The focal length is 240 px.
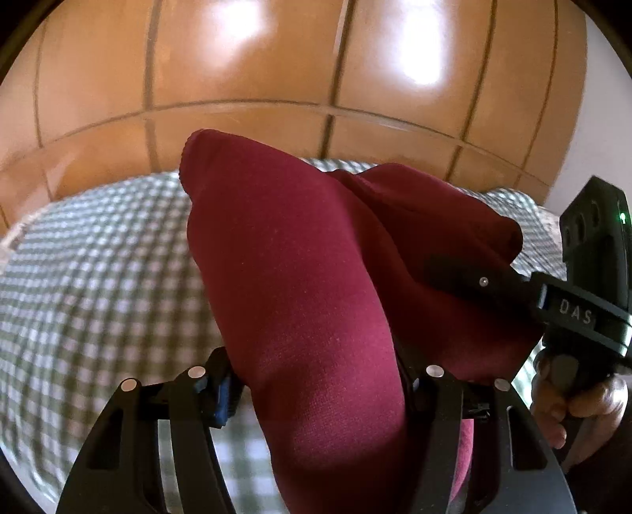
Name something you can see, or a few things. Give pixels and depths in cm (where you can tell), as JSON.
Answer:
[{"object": "dark red garment", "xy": [296, 257]}, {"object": "green-and-white checked bedspread", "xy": [99, 277]}, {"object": "glossy orange-brown panelled wardrobe", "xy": [257, 79], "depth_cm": 37.3}]

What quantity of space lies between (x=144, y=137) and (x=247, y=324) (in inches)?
22.09

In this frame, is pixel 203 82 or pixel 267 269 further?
pixel 203 82

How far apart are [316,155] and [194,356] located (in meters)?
0.49

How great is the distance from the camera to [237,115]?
16.54 inches

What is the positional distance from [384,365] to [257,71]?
0.52 m

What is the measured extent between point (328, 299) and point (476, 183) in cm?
84.1

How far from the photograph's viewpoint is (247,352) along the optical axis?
0.08 meters

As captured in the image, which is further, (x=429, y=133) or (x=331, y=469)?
(x=429, y=133)

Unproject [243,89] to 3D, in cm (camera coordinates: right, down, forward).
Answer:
(-14.5, -35.3, 38.2)

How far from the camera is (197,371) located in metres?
0.07

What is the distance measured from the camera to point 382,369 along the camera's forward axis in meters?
0.07

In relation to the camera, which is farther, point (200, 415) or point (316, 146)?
point (316, 146)

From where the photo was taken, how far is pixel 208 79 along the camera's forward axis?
1.132 feet

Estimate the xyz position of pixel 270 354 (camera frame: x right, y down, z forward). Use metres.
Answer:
(-0.014, 0.028, 0.072)

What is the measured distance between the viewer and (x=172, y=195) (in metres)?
0.35

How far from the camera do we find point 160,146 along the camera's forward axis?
41.5 cm

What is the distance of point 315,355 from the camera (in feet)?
0.22
